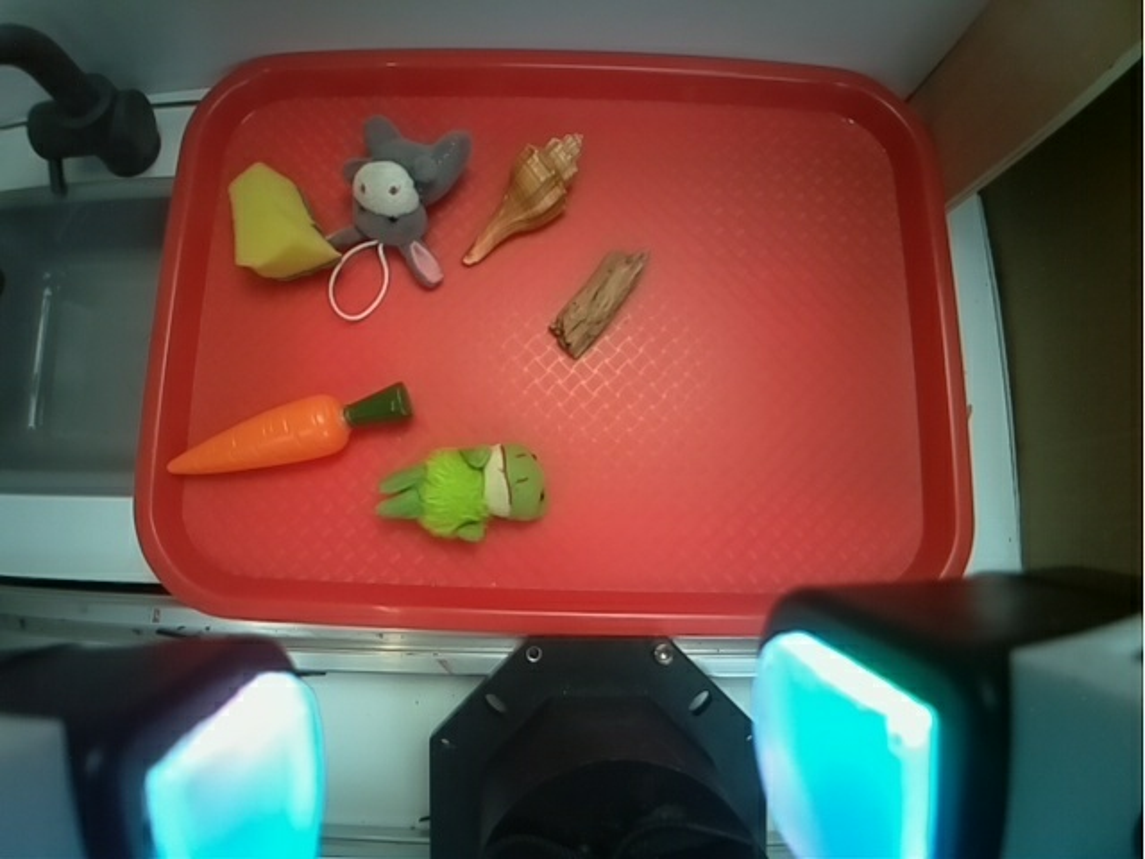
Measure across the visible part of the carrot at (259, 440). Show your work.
Physical span ≈ 12.7 cm
Endpoints: (168, 463), (408, 403)
Apparent span = √((408 - 168)² + (463 - 403)²) = 247 px
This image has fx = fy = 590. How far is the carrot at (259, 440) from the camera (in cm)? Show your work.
Depth = focal length × physical span / apparent span = 590 × 12.7 / 247 = 30.3 cm
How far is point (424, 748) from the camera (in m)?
0.292
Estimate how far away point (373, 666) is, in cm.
29.6
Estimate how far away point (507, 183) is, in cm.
32.4
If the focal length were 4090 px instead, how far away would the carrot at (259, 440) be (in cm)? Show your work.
Depth = focal length × physical span / apparent span = 4090 × 12.7 / 247 = 210.3 cm
